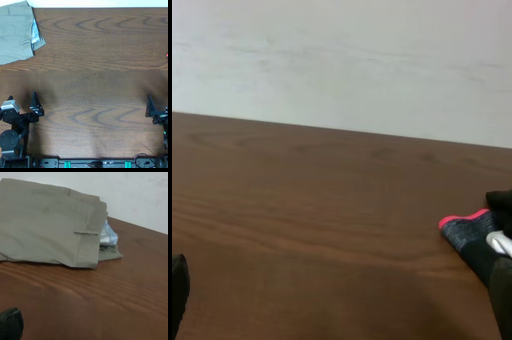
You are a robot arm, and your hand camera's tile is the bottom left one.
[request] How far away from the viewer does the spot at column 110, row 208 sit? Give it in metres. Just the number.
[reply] 0.601
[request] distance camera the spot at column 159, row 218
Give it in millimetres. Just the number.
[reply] 579
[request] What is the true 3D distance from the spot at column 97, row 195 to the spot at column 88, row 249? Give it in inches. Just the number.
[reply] 10.9
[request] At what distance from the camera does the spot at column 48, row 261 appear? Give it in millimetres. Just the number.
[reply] 361
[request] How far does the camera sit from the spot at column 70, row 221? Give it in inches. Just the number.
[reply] 16.4
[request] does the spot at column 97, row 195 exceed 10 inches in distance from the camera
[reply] Yes
